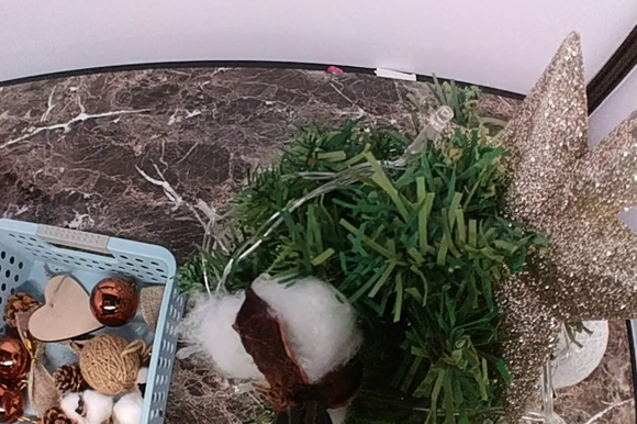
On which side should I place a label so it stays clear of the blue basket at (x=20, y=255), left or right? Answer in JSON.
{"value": "right"}

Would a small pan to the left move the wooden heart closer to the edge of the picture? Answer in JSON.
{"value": "no"}

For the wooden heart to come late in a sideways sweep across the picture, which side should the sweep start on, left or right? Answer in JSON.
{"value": "right"}

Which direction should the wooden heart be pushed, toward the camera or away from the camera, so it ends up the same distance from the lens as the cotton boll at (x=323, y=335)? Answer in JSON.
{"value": "toward the camera"}

